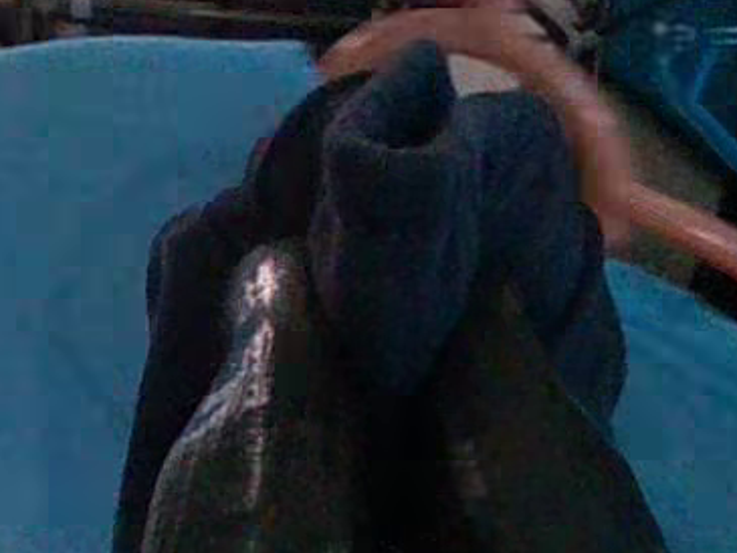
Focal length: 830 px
- is there a bunched dark navy garment here
True or false?
- true
- Okay, the spot at pixel [324, 398] versus the spot at pixel [534, 152]: which one's closer to the camera? Use a full sentence.
- The nearer to the camera, of the spot at pixel [324, 398] and the spot at pixel [534, 152], is the spot at pixel [324, 398].
